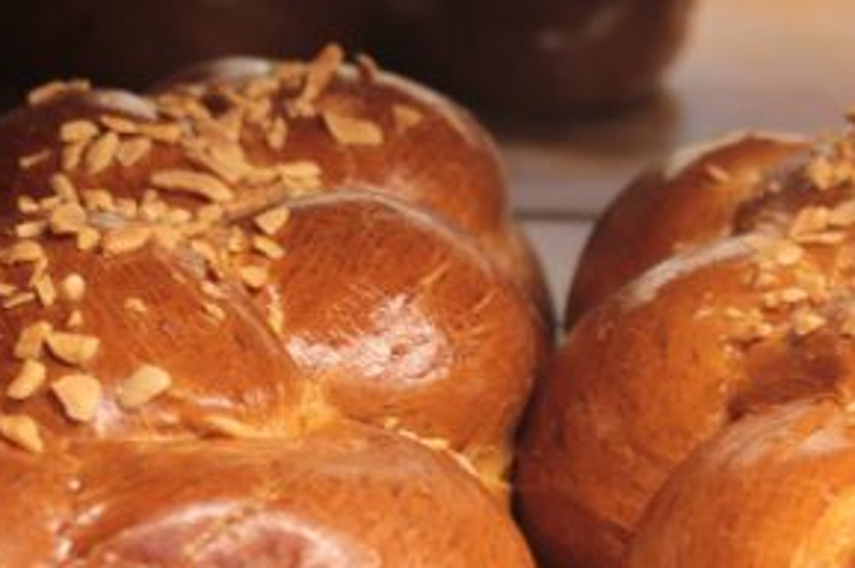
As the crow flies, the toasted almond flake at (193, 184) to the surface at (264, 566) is 11.7 cm.
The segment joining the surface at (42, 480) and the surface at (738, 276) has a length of 14.2 cm.
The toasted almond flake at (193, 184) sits 53.9 cm from the camera.
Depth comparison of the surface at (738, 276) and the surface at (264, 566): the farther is the surface at (738, 276).
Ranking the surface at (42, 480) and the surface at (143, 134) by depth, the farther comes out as the surface at (143, 134).
